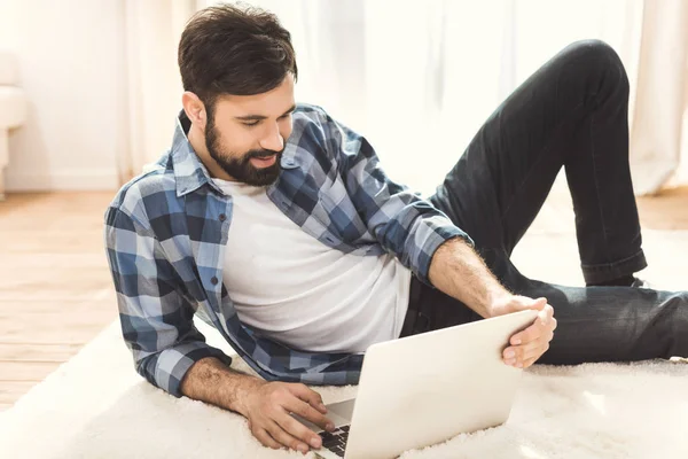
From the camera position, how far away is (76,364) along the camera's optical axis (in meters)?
1.78

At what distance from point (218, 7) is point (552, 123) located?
2.12 ft

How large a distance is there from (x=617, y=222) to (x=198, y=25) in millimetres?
831

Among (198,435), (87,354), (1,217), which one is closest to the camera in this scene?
(198,435)

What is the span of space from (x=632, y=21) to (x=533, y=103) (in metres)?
1.87

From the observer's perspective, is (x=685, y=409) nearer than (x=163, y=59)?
Yes

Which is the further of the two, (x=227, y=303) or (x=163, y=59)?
(x=163, y=59)

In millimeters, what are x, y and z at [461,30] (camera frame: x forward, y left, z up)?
(3379, -432, 731)

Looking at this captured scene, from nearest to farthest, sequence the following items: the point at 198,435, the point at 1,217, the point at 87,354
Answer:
the point at 198,435 → the point at 87,354 → the point at 1,217

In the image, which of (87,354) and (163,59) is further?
(163,59)

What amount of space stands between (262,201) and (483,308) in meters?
0.40

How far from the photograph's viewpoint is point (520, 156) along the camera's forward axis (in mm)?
1685

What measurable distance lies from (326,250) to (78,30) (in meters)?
2.45

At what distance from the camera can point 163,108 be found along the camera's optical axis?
3535 mm

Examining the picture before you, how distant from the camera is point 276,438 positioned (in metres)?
1.34

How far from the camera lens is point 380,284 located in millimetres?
1551

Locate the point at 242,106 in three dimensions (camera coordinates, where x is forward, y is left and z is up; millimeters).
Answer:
(1400, 155, 188)

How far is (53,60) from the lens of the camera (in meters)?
3.65

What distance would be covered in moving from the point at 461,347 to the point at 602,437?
343mm

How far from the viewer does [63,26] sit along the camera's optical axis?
3.61 metres

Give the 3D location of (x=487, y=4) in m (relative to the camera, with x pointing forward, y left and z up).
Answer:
(3.34, -0.52, 0.82)

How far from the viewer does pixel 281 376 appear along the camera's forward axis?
1520 mm

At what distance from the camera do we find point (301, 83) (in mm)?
3518
